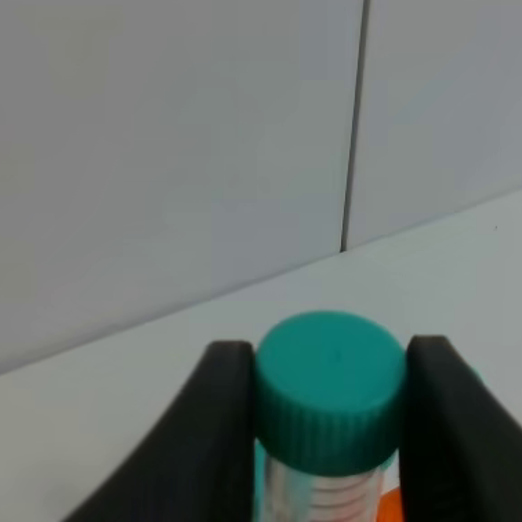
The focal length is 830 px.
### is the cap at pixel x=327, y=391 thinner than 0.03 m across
yes

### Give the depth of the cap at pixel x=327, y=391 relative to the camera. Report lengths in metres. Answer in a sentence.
Seen from the camera, the cap at pixel x=327, y=391 lies at a depth of 0.107 m.

